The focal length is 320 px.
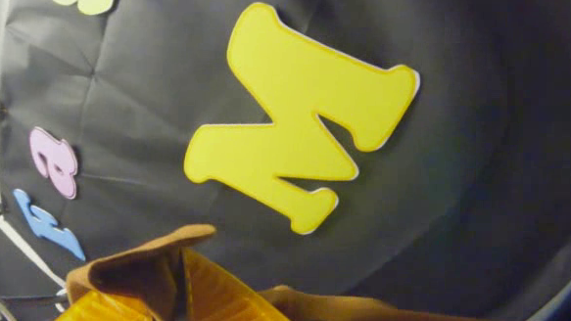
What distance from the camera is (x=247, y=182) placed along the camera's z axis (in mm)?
533

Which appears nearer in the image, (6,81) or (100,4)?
(100,4)

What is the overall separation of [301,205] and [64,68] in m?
0.64

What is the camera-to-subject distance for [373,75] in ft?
1.36

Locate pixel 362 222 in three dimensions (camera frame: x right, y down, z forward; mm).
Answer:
(138, 119, 522)

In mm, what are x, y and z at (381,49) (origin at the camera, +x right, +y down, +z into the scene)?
(145, -161, 401)

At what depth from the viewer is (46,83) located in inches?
24.06

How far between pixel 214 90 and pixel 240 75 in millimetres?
58

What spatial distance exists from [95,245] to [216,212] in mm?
472

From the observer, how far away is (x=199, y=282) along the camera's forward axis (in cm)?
11.1

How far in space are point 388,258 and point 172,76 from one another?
1.799 feet

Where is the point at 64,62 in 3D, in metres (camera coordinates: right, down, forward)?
(-0.508, -0.262, 0.568)

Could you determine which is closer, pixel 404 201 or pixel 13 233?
pixel 404 201

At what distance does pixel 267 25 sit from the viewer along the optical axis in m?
0.42

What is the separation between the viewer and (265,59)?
1.449 ft

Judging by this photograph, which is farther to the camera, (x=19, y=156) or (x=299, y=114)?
(x=19, y=156)

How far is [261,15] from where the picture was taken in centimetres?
41.6

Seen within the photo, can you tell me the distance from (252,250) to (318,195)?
194mm

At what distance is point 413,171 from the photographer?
0.47 meters

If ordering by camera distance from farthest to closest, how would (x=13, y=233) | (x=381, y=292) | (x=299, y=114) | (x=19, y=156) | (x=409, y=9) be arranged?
(x=13, y=233)
(x=19, y=156)
(x=381, y=292)
(x=299, y=114)
(x=409, y=9)

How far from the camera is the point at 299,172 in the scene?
0.50m

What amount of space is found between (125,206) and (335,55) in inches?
22.46

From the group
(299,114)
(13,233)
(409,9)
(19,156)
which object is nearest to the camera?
(409,9)
